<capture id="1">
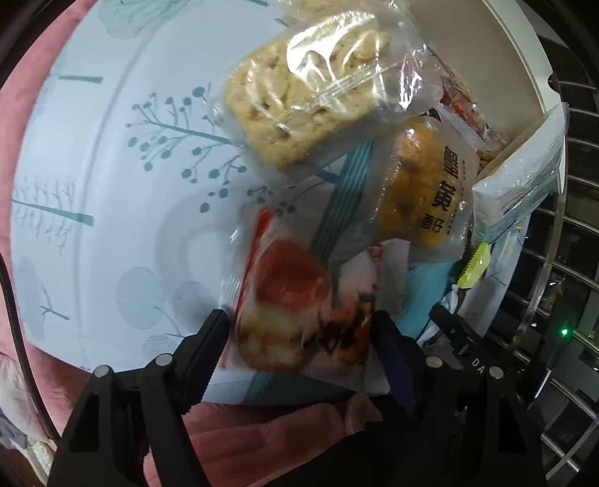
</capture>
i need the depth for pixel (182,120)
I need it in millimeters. 101
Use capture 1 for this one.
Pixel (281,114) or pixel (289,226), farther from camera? pixel (289,226)
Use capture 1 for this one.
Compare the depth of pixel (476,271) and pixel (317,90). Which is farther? pixel (476,271)
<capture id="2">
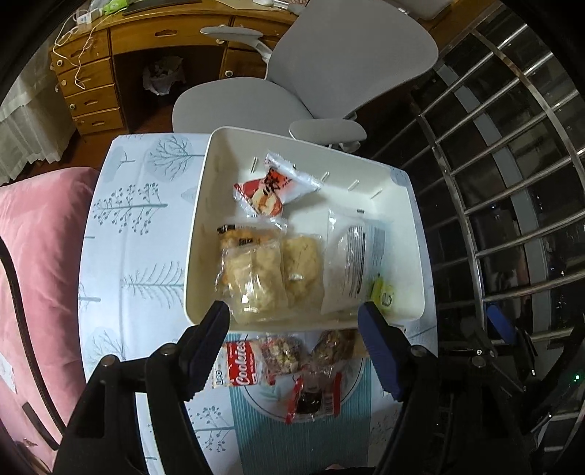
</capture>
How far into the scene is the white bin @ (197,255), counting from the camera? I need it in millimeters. 234
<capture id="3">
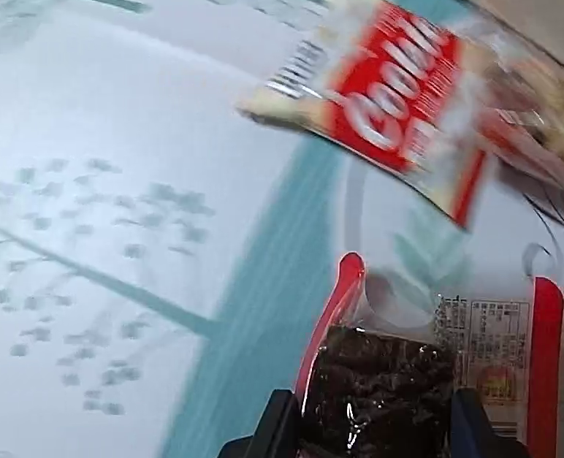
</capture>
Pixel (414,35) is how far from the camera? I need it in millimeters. 140
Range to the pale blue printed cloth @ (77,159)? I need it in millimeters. 151
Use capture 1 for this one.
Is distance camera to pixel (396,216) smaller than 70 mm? No
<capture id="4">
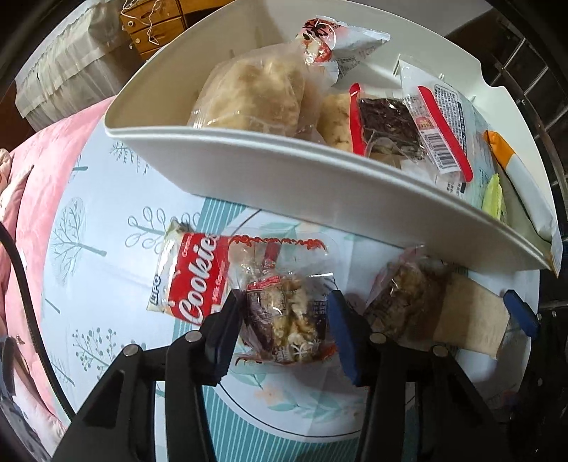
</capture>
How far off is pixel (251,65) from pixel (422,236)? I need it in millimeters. 137
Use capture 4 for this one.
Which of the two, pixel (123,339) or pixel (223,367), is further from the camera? pixel (123,339)
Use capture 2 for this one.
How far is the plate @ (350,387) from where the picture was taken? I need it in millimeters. 307
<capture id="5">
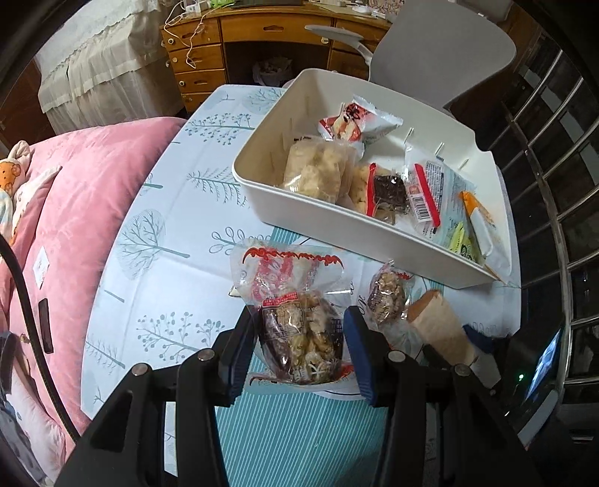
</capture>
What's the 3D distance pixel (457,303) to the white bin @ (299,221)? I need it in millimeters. 235
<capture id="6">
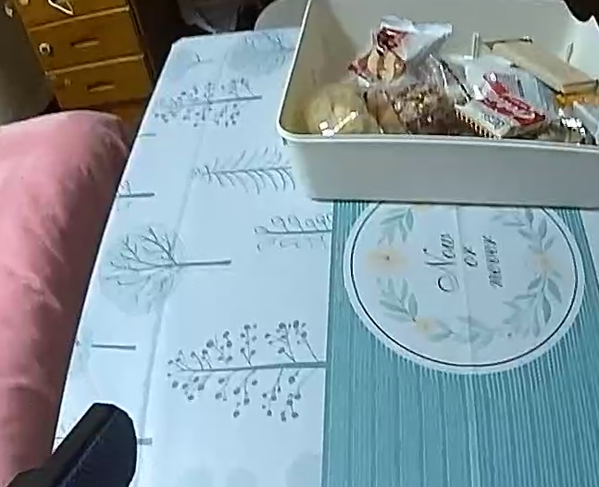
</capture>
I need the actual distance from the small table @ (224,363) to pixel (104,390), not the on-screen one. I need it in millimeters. 107
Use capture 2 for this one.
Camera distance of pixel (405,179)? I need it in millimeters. 492
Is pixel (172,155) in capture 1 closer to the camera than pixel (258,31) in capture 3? Yes
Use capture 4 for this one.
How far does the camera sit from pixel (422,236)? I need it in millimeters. 105
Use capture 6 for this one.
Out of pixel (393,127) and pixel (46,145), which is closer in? pixel (393,127)
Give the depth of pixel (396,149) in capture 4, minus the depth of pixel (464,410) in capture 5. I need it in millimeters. 70
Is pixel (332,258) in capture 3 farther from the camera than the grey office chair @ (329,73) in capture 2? No
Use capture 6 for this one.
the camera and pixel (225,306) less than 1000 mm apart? Yes
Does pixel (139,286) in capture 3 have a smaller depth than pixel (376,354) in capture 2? No
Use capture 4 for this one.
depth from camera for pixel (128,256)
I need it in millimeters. 147
